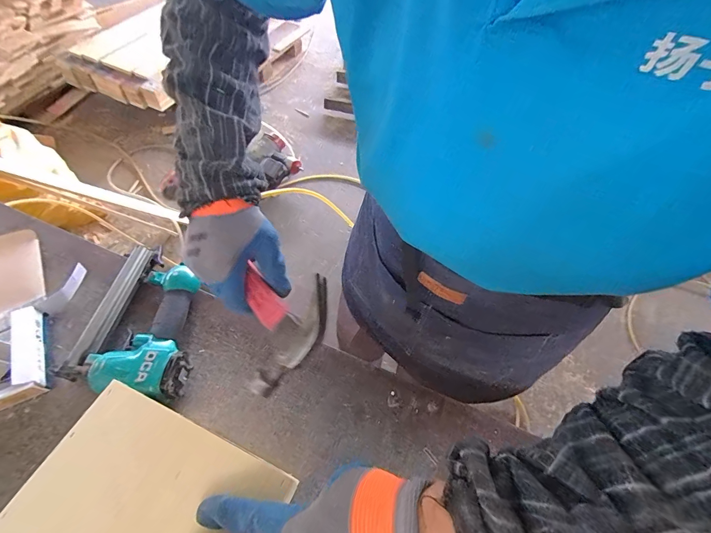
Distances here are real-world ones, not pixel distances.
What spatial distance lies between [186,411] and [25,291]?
321 mm

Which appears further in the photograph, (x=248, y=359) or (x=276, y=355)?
(x=248, y=359)

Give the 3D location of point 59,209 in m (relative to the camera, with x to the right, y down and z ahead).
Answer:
(-1.121, -0.217, 1.312)

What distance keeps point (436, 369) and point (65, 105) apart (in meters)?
2.324

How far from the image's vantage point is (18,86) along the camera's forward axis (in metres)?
1.673

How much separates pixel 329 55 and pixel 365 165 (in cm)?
228.0

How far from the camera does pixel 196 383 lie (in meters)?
0.466

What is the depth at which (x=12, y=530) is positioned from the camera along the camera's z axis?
279mm

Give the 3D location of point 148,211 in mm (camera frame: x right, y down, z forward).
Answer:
(-862, -230, 1444)

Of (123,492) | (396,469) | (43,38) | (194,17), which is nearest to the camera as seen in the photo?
(123,492)

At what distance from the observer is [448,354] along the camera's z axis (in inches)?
21.69

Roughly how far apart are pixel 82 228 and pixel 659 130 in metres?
1.792

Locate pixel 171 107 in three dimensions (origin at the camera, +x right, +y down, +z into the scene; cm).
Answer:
(-94.0, -81.1, 176.4)

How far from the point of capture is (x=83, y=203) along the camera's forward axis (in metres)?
1.395

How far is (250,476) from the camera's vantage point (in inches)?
12.28

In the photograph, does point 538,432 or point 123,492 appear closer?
point 123,492

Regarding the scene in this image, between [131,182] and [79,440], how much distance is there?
5.289ft

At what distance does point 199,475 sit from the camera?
31.0cm

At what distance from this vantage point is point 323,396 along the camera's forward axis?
47.5 centimetres

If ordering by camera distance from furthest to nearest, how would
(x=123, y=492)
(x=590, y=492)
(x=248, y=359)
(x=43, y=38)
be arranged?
1. (x=43, y=38)
2. (x=248, y=359)
3. (x=123, y=492)
4. (x=590, y=492)

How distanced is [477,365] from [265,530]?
0.379 meters

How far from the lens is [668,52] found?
0.154m

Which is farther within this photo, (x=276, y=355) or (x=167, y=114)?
(x=167, y=114)
